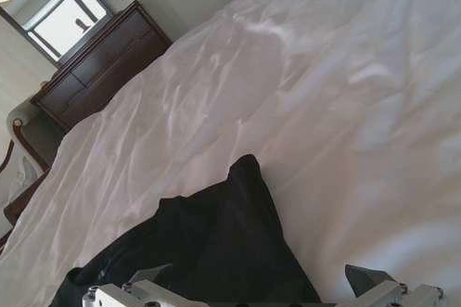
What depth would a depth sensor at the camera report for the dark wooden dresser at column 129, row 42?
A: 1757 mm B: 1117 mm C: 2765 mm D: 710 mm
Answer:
C
